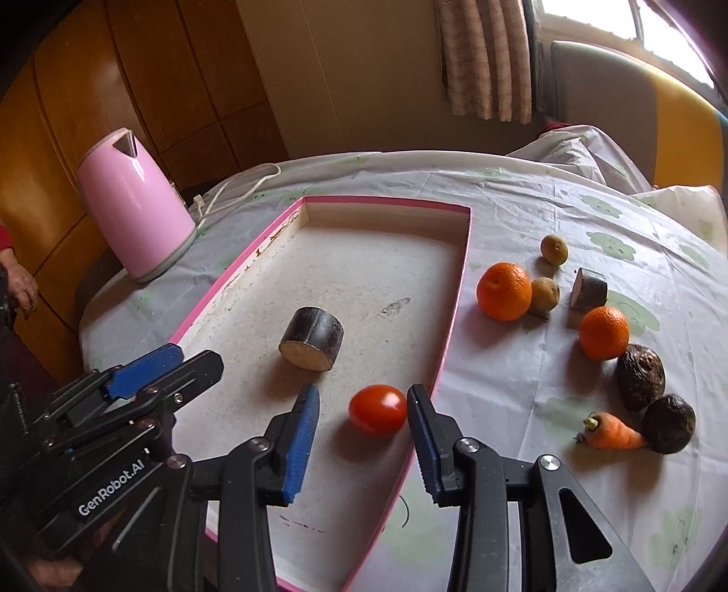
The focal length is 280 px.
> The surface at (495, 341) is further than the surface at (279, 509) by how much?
5 centimetres
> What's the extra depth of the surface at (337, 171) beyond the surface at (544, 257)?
18 centimetres
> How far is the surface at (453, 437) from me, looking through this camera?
8 centimetres
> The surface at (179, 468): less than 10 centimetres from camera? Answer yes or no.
yes
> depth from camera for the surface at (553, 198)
27 centimetres
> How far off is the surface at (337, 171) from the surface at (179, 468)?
42 centimetres
